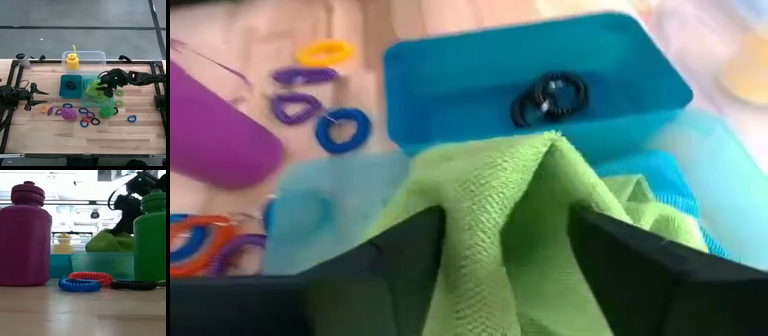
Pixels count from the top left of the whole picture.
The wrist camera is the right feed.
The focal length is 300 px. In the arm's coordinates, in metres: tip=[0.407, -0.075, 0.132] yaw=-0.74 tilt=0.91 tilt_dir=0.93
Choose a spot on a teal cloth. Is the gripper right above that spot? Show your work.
Teal cloth: at (656, 182)
Spot straight below the gripper: (501, 220)
Gap right in the image ≈ 0.101 m
Gap up in the image ≈ 0.056 m
Image right, in the arm's axes = (cos(yaw), sin(yaw)) = (cos(-0.74), sin(-0.74)) = (0.738, -0.674)
Image up, in the arm's axes = (-sin(yaw), cos(yaw)) = (0.674, 0.738)
Move = gap right × image right + gap up × image up = 0.101 × (0.738, -0.674) + 0.056 × (0.674, 0.738) = (0.112, -0.027) m
Target = tip + move = (0.407, -0.075) + (0.112, -0.027) = (0.519, -0.102) m
Length of the move = √(0.112² + (-0.027)²) = 0.115 m
Lined up (within 0.02 m)? 0.115 ≥ 0.02, so no
